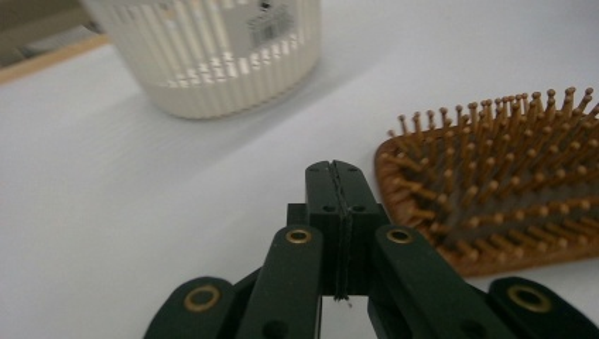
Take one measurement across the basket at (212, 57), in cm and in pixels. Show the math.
Actual size ≈ 13.3 cm
Edge pixels: (123, 59), (317, 59)
Size in the image = 317 - 123 = 194 px
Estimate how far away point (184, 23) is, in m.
0.16
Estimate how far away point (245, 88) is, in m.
0.21
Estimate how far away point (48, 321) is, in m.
0.14
